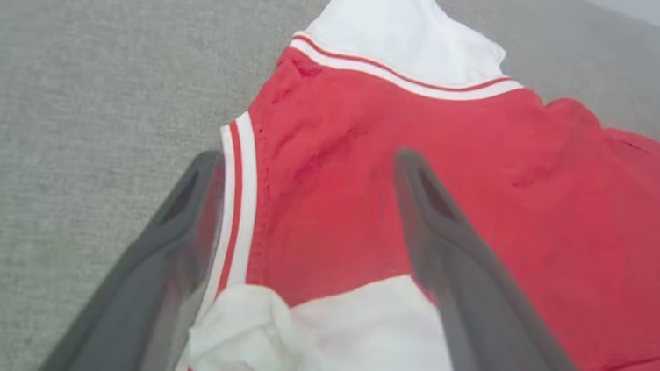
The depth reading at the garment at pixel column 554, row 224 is 26.1 centimetres.
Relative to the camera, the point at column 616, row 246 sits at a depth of 27.5 centimetres.
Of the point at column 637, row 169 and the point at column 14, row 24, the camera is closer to the point at column 14, row 24.
